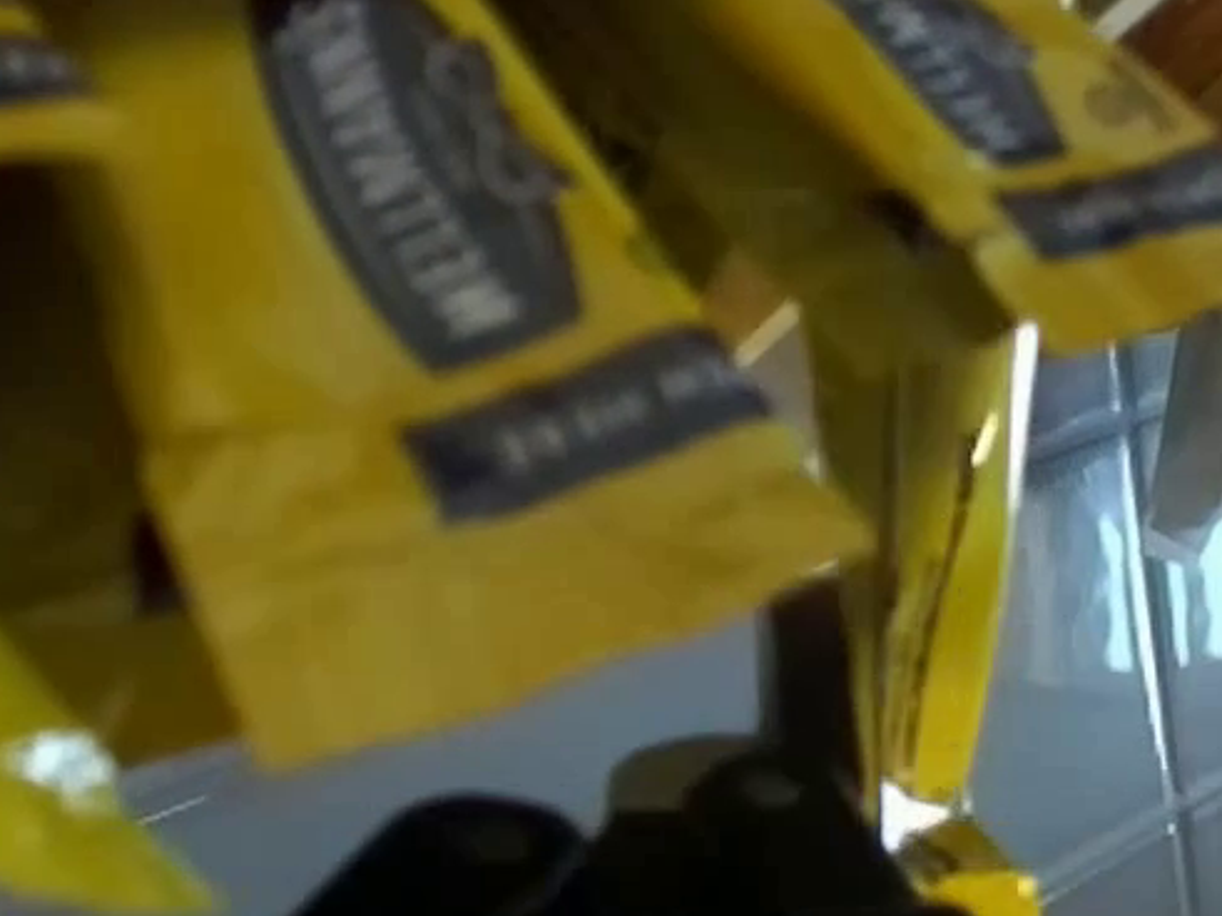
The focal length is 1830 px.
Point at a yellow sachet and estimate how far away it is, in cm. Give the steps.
Location: (481, 489)
Opposite edges: (136, 415), (635, 222)
Span in pixels = sqrt((635 - 136)**2 + (415 - 222)**2) = 535 px
Actual span ~ 2.6 cm
Depth = focal length * actual span / span in pixels = 1830 * 2.6 / 535 = 8.9 cm
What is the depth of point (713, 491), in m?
0.084
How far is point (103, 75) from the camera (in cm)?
8.8
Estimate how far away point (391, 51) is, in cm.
9.4
